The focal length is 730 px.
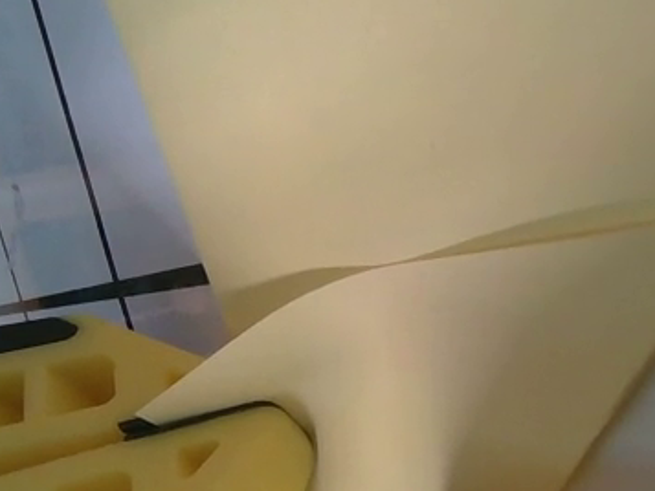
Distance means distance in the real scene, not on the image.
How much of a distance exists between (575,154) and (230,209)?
67mm

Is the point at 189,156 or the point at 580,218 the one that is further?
the point at 189,156

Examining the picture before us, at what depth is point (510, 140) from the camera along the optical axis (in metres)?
0.070

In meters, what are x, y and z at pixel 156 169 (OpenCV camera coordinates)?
(-0.031, -0.014, 0.140)

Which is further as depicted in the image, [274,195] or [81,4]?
[81,4]

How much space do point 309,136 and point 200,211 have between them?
0.120 feet

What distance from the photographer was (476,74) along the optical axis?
0.071m

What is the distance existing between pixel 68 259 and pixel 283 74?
0.122 metres

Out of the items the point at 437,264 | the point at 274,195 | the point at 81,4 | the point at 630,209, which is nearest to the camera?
the point at 630,209

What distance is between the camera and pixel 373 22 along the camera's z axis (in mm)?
82

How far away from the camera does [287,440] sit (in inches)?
4.29

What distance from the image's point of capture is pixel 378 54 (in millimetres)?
82

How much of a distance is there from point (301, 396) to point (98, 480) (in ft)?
0.098

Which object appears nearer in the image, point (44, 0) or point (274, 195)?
point (274, 195)

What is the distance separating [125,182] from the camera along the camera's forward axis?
155 millimetres

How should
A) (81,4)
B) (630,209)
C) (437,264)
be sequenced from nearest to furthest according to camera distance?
(630,209)
(437,264)
(81,4)

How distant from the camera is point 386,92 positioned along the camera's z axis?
0.083m

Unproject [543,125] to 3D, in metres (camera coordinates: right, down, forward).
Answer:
(0.020, -0.011, 0.066)

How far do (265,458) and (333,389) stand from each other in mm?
14

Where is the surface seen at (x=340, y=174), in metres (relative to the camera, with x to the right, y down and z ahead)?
(0.002, -0.009, 0.093)

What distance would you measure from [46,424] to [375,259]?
54 mm

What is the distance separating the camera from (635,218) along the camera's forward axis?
6.0 centimetres

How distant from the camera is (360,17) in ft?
0.273
